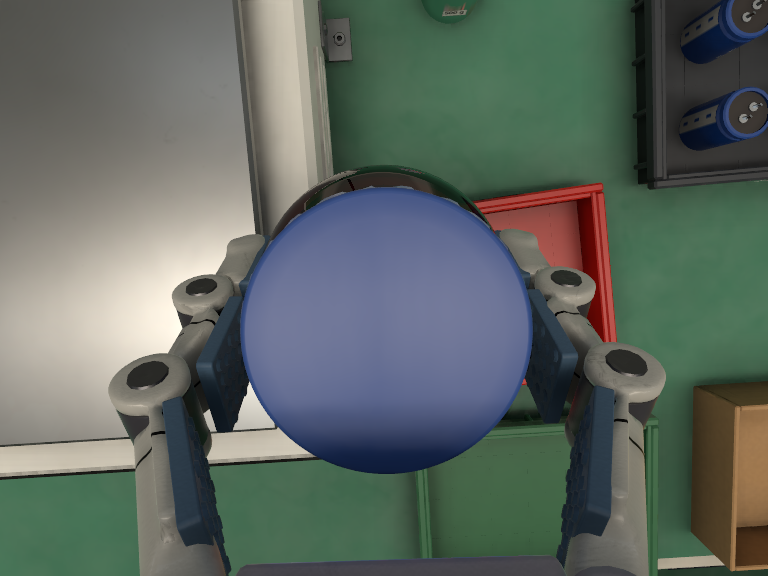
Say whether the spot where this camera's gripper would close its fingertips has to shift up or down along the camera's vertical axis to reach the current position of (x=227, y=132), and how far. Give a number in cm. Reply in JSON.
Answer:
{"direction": "up", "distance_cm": 8.0}

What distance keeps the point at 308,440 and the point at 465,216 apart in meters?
0.04

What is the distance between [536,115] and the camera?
36.9cm

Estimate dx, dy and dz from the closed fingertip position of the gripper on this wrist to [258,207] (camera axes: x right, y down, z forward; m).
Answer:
(-0.068, -0.042, 0.106)

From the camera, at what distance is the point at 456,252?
0.07 m

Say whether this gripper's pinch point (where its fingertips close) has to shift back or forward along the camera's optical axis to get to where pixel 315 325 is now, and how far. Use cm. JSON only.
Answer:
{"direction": "back", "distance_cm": 6.8}

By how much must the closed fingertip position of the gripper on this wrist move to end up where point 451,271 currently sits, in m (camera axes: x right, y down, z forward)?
(0.011, -0.002, -0.069)

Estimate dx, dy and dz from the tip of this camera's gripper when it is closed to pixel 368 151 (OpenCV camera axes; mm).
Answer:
(-13, -110, 232)

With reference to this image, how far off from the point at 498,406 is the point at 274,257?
1.69 inches

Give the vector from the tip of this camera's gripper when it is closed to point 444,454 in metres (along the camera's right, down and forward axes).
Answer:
(0.010, 0.028, -0.065)

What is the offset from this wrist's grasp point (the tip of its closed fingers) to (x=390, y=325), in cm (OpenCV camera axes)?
(0.1, 0.7, -6.8)

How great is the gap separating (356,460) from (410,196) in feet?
0.14

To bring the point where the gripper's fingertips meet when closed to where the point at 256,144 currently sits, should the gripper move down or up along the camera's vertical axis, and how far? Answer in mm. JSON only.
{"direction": "up", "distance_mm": 81}

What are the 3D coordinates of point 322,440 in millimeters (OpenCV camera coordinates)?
(-10, 25, 74)

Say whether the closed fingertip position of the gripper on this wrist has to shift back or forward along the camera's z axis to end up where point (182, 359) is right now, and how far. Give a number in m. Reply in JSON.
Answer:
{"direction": "back", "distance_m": 0.044}

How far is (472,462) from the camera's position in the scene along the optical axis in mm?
401

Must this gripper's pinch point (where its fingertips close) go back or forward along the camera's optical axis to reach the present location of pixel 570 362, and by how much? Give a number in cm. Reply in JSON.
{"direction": "back", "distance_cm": 4.3}

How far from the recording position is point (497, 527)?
408 mm

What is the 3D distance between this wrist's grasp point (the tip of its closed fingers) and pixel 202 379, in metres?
0.06

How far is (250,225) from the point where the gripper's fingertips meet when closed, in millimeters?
131
